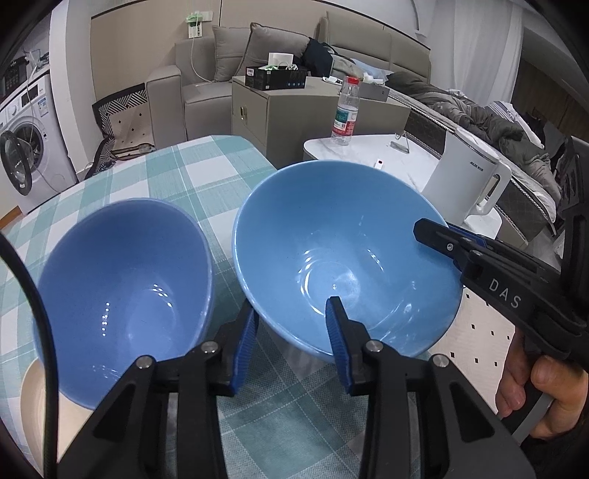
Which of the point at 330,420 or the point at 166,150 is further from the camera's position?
the point at 166,150

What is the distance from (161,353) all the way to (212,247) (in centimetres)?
13.4

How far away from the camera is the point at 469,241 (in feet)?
0.360

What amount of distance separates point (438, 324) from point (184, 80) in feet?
6.147

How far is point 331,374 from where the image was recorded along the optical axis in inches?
7.02

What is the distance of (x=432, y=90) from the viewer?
1.147 metres

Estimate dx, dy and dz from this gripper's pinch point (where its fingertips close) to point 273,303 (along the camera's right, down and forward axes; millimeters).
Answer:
(-13, 5, 17)

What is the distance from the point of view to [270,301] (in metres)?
0.143

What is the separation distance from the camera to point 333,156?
603 mm

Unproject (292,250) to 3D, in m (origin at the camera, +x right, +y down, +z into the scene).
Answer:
(-0.001, 0.005, 0.202)

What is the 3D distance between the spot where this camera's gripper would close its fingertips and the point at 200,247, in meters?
0.072

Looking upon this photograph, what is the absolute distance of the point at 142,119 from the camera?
1343 millimetres

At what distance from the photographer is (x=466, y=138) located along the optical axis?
1.137ft

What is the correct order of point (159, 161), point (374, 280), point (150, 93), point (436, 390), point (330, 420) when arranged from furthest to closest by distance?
point (150, 93) > point (159, 161) > point (374, 280) > point (330, 420) > point (436, 390)

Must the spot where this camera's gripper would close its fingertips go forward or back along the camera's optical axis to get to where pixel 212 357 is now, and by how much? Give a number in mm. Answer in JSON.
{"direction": "back", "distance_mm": 59}

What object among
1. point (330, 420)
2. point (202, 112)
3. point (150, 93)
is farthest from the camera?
point (202, 112)

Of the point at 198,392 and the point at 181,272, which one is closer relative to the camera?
the point at 198,392

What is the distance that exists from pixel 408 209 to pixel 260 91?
2.108 feet

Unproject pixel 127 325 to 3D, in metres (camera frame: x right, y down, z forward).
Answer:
(-0.156, 0.077, 0.162)

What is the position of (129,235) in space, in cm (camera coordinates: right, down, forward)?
(-15.2, -0.8, 17.0)

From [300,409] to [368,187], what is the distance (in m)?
0.209

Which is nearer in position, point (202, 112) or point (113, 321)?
point (113, 321)

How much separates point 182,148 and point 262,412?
0.460 m

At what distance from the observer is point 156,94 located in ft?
2.515

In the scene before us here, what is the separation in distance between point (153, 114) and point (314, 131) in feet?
2.733

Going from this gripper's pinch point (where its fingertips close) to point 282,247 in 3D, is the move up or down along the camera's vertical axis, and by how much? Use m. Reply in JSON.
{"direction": "up", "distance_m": 0.032}

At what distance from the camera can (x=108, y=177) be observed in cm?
32.0
